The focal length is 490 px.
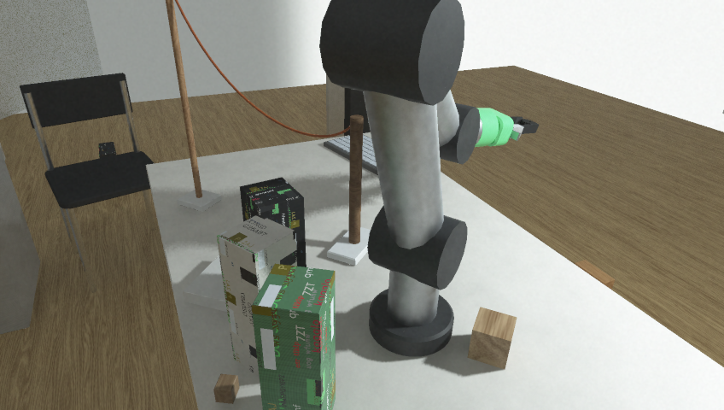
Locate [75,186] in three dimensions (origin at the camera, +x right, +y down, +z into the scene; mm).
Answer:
(-1237, -79, 2104)

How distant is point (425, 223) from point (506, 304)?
29.2 centimetres

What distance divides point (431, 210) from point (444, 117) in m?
0.14

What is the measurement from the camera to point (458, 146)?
0.77m

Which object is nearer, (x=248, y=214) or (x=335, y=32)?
(x=335, y=32)

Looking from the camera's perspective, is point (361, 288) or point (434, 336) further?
point (361, 288)

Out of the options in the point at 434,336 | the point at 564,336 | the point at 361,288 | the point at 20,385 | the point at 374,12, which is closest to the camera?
the point at 374,12

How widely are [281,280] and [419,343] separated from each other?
25.7 cm

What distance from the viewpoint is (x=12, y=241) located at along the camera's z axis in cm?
199.9

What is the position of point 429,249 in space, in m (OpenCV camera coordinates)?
(0.084, 0.056, 0.607)

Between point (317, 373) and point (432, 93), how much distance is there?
11.87 inches

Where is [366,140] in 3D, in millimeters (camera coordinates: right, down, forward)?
(13, -182, 1373)

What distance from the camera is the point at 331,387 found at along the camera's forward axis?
58.0cm

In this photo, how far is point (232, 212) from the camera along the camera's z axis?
1032 millimetres

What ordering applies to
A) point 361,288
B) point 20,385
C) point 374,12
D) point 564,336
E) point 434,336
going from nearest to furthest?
point 374,12 → point 434,336 → point 564,336 → point 361,288 → point 20,385

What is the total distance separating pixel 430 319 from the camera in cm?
69.4

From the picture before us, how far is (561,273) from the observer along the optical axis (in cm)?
86.7

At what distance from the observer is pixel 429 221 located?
1.927 feet

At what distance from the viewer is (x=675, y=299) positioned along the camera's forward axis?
2253 mm

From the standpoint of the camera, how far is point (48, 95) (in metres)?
2.13

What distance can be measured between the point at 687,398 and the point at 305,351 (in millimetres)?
513

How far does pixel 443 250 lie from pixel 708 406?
0.40 meters

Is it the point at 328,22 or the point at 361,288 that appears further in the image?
the point at 361,288
